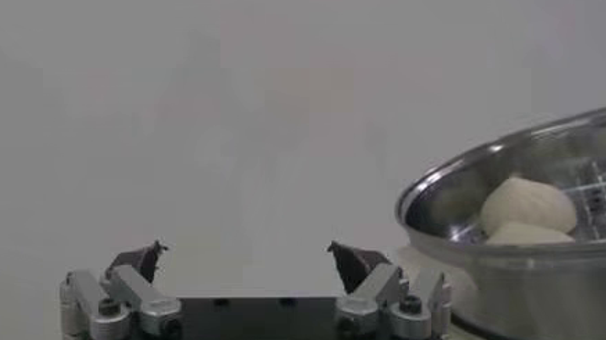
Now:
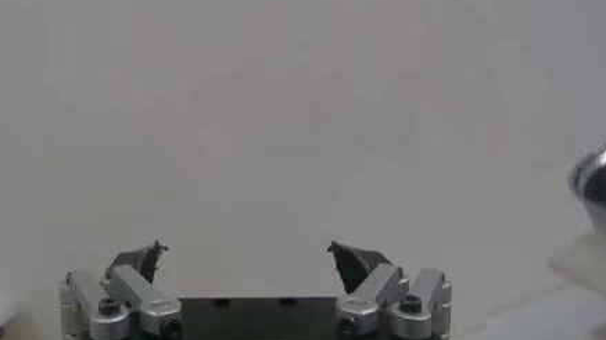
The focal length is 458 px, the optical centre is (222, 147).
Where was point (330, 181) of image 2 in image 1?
[216, 201]
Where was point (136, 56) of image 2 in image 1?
[27, 79]
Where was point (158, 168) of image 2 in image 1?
[49, 190]
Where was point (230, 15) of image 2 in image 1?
[122, 44]
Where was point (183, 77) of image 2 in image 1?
[75, 101]
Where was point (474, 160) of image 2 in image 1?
[344, 182]
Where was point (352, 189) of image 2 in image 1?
[237, 209]
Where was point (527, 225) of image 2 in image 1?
[388, 239]
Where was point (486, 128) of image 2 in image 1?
[353, 154]
